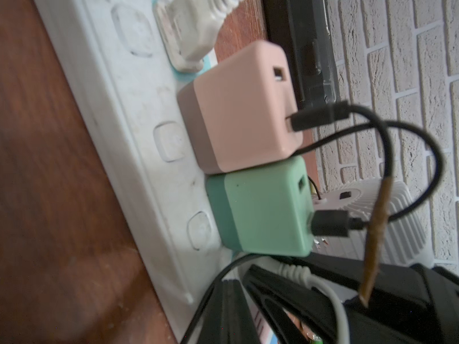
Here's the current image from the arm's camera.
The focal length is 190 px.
> What does the pink adapter at <237, 103> measure across?
[A] 1.9 inches
[B] 4.4 inches
[C] 1.2 inches
[D] 2.9 inches
A
> In this picture, how far from the camera is the white power strip?
[A] 0.9 inches
[B] 4.7 inches
[C] 1.5 inches
[D] 2.7 inches
D
